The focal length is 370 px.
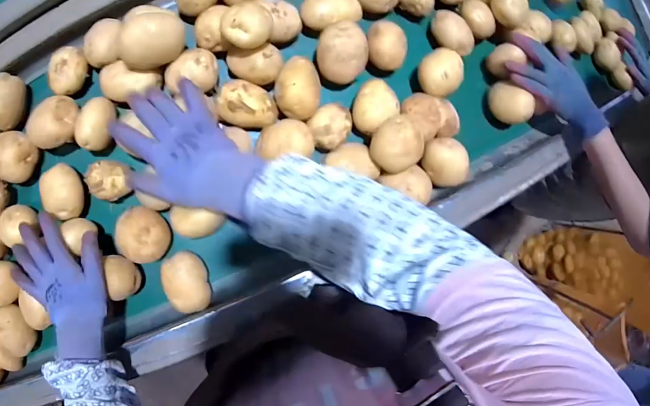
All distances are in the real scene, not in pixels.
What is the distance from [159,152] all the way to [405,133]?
27.4 cm

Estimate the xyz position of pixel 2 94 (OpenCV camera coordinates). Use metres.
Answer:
(-0.402, -0.144, 0.323)

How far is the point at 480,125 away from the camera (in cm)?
54.1

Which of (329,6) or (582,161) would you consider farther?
(582,161)

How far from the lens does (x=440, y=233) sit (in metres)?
0.269

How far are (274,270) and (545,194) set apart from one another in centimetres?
68.5

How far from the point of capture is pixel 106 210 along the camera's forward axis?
0.417 meters

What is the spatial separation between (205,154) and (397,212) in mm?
187

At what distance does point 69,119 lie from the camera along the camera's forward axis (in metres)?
0.361

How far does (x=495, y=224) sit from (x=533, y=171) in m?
0.969

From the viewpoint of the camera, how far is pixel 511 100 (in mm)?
481

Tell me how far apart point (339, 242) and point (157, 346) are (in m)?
0.264

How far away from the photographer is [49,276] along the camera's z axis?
0.321m

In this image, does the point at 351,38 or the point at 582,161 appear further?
the point at 582,161

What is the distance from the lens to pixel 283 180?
323 mm

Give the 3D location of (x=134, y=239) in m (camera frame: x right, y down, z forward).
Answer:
(-0.212, 0.041, 0.376)

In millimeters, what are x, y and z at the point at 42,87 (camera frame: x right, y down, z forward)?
(-382, -165, 384)

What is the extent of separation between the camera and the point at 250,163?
1.100 ft

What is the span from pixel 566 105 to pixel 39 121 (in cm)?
72.6

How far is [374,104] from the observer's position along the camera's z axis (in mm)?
450

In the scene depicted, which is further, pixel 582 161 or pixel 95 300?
pixel 582 161
